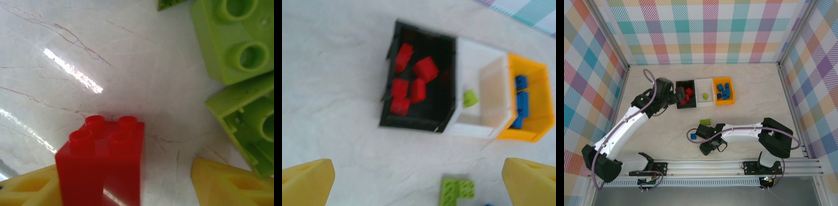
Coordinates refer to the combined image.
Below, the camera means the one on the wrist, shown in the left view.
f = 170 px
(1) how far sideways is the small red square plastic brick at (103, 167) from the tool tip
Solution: left 13 mm
